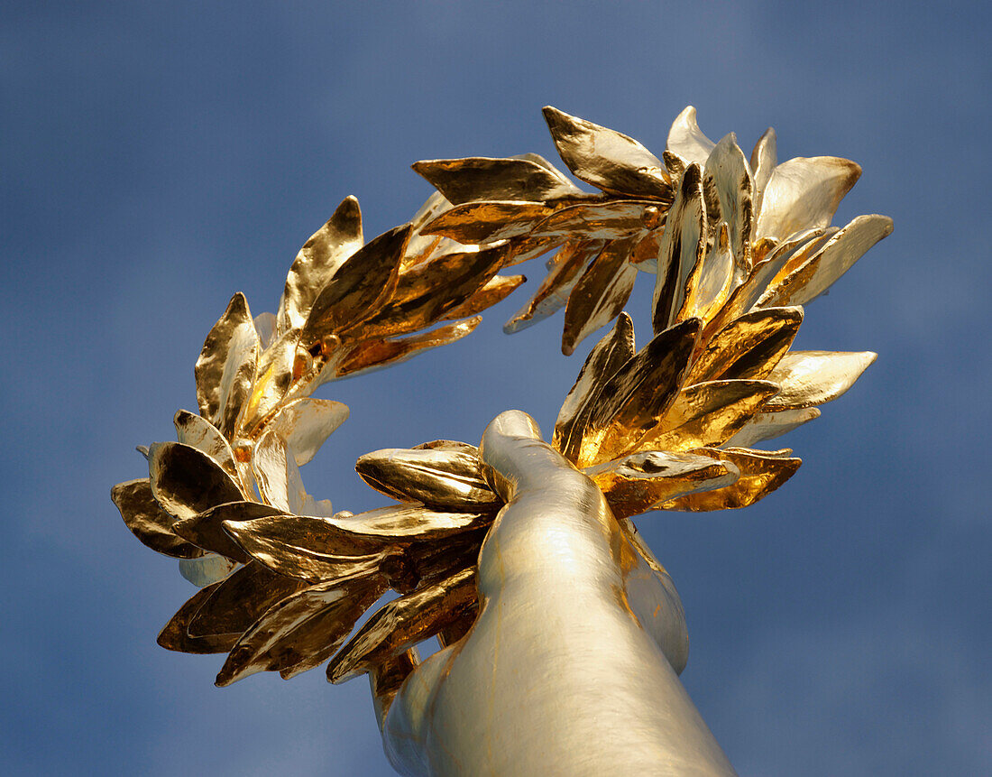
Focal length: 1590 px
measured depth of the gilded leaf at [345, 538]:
1.24 m
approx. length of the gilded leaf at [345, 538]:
0.20 m
